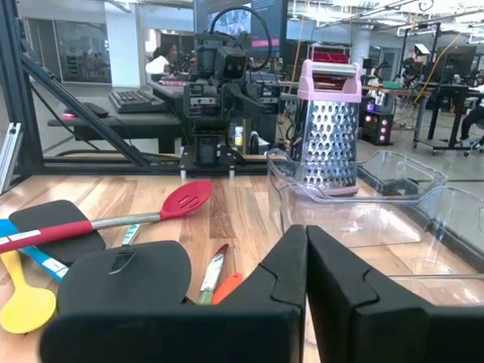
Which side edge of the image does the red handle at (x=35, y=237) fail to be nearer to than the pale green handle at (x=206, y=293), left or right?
right

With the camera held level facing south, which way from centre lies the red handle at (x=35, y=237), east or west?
east

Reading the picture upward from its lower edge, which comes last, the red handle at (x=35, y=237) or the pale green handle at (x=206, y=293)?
the red handle

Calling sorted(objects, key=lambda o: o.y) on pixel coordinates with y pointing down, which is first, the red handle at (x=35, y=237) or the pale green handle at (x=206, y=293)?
the red handle

